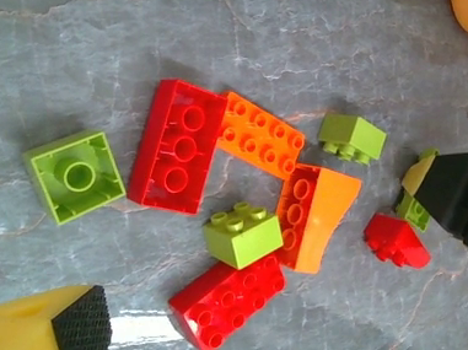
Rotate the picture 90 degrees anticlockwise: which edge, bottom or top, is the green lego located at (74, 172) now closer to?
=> Bottom.
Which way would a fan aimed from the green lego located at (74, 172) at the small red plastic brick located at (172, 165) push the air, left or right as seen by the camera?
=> Right.
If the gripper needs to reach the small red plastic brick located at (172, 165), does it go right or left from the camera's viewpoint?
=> Left.
